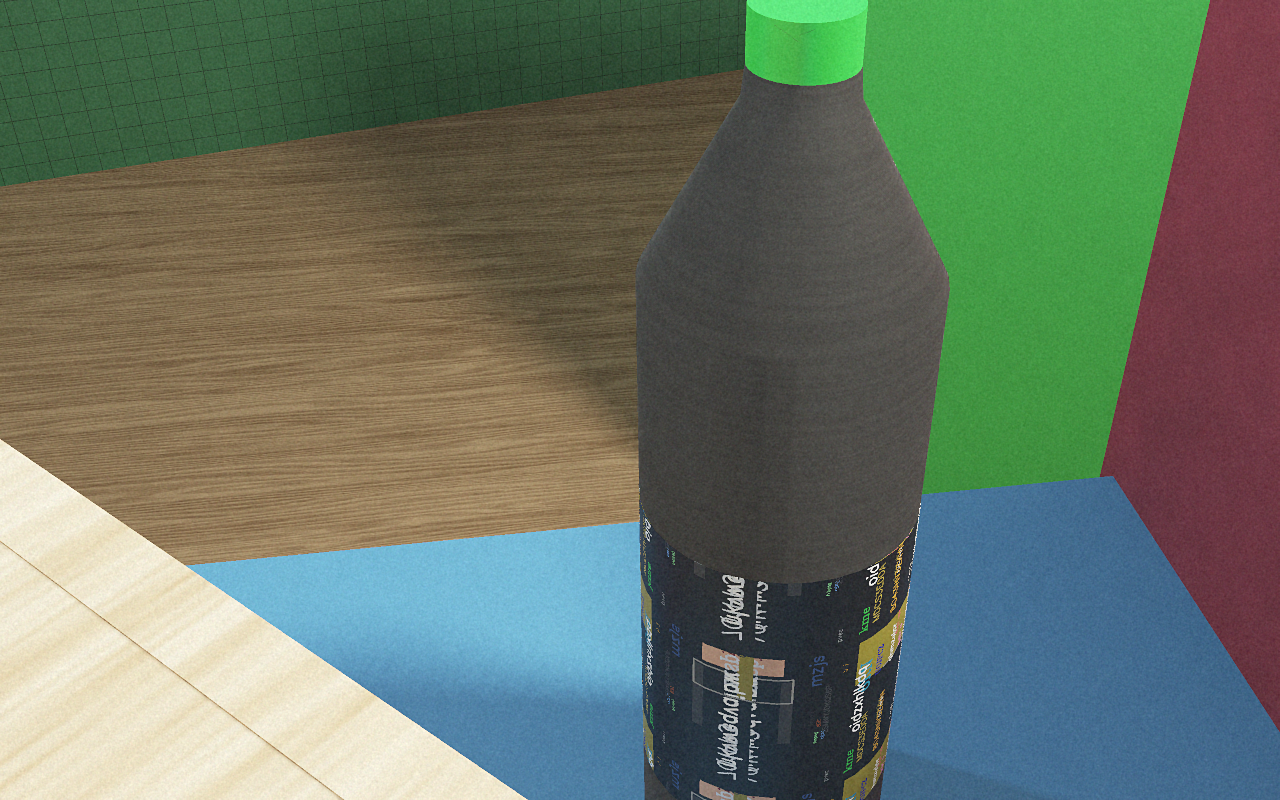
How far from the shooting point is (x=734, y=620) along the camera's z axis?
414 mm

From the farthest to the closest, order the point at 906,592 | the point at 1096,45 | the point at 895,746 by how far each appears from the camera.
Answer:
the point at 1096,45 > the point at 895,746 > the point at 906,592

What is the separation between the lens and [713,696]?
0.437 meters

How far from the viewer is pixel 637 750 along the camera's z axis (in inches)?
21.60

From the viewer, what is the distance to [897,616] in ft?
1.432

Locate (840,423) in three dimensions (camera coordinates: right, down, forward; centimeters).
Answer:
(5.3, 0.6, 36.9)

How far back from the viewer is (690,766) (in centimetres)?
46.4

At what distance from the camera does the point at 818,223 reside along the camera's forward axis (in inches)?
13.82

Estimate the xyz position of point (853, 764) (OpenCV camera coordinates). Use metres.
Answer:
(0.071, 0.121, 0.461)

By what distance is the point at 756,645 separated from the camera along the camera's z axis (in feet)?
1.369

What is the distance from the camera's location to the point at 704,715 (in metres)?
0.444

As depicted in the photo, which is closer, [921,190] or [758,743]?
[758,743]

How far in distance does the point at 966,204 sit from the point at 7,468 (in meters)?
1.328

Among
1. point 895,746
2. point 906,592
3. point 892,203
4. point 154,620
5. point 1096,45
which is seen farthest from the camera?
point 1096,45

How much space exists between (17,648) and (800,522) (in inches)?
8.38

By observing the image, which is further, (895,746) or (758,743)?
(895,746)

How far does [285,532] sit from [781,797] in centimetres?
147.2

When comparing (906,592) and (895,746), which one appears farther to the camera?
(895,746)

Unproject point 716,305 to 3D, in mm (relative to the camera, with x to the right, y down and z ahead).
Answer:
(20, -25, 360)

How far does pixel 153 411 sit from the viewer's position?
206.0 cm

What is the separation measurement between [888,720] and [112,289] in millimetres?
2133

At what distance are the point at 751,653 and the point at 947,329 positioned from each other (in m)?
1.223

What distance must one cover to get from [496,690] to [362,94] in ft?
7.891
